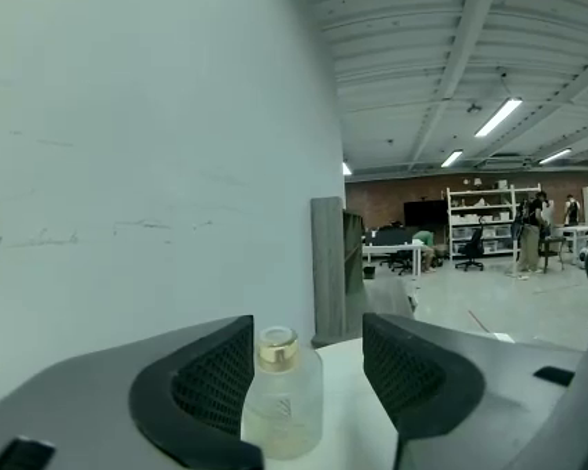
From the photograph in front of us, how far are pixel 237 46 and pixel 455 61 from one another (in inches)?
93.88

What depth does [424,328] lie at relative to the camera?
0.062m

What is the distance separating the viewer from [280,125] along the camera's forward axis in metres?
0.634

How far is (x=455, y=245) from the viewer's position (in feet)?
13.895

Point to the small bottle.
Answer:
(278, 405)

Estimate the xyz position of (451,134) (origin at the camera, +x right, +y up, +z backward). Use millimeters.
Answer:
(3172, 1996, -3263)

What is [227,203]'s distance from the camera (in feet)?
1.376

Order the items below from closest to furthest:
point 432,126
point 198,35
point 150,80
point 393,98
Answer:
point 150,80
point 198,35
point 393,98
point 432,126

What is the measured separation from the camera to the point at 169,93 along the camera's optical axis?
270mm

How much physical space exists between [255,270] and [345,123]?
3.473m

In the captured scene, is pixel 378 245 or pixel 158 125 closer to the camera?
pixel 158 125

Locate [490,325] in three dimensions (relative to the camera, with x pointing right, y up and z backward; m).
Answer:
(2.184, -1.087, -1.714)

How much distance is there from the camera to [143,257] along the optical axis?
26.0 cm

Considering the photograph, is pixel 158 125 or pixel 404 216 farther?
pixel 404 216

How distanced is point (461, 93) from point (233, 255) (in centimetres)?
352.8

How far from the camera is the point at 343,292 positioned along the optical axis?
88.0cm

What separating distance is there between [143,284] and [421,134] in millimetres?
4417

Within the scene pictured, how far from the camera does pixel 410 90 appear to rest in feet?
7.145
